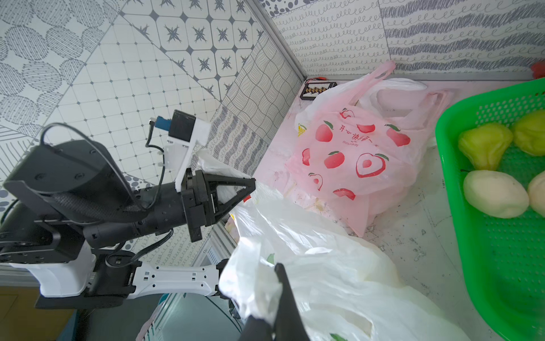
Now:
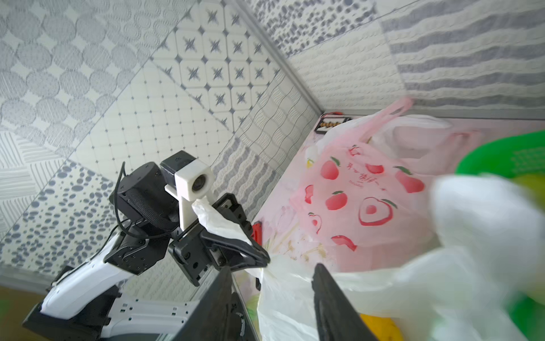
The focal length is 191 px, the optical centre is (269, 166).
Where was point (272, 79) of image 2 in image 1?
[256, 41]
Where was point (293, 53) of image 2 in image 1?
[278, 13]
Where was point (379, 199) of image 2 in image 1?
[373, 154]
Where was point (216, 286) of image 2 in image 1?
on the gripper
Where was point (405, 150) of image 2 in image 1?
[388, 111]
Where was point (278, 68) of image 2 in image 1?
[262, 29]
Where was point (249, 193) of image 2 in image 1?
[239, 162]
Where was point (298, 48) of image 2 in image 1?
[284, 8]
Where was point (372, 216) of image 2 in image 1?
[368, 168]
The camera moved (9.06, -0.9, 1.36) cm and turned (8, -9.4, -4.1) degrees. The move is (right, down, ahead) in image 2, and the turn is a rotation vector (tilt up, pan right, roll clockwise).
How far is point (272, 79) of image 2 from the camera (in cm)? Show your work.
In image 1: (256, 41)
Lens distortion: small, but non-square pixels can throw off triangulation
Depth by eye ≈ 76.3 cm
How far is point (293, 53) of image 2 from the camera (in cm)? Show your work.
In image 1: (278, 13)
Lens distortion: small, but non-square pixels can throw off triangulation
Depth by eye ≈ 69.9 cm
